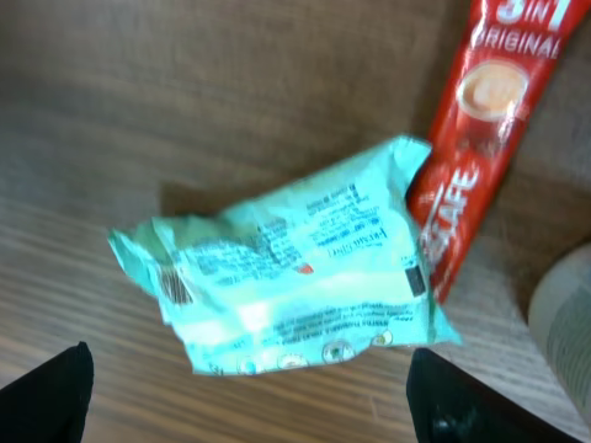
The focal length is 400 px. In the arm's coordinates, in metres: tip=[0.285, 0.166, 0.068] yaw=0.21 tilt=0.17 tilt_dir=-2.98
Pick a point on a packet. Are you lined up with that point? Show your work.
Packet: pixel (285, 281)
Where the gripper would land: (274, 263)
Gap right in the image: about 0.004 m
Gap up in the image: about -0.007 m
Image right, in the arm's axes = (cos(yaw), sin(yaw)) = (cos(0.21), sin(0.21)) = (0.978, 0.208)
Image up, in the arm's axes = (-sin(yaw), cos(yaw)) = (-0.208, 0.978)
Move = gap right * image right + gap up * image up = 0.004 * (0.978, 0.208) + (-0.007) * (-0.208, 0.978) = (0.005, -0.006) m
Goal = tip + move = (0.285, 0.166) + (0.005, -0.006) = (0.290, 0.160) m
Distance to move = sqrt(0.005^2 + (-0.006)^2) = 0.008 m
Lined up (within 0.02 m)? 0.008 < 0.02, so yes
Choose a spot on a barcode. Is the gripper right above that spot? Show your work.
Barcode: pixel (172, 287)
Where the gripper would land: (274, 263)
Gap right in the image: about -0.037 m
Gap up in the image: about -0.012 m
Image right, in the arm's axes = (cos(yaw), sin(yaw)) = (cos(0.21), sin(0.21)) = (0.978, 0.208)
Image up, in the arm's axes = (-sin(yaw), cos(yaw)) = (-0.208, 0.978)
Move = gap right * image right + gap up * image up = -0.037 * (0.978, 0.208) + (-0.012) * (-0.208, 0.978) = (-0.034, -0.019) m
Goal = tip + move = (0.285, 0.166) + (-0.034, -0.019) = (0.251, 0.147) m
Distance to move = sqrt((-0.034)^2 + (-0.019)^2) = 0.039 m
Lined up (within 0.02 m)? 0.039 >= 0.02, so no
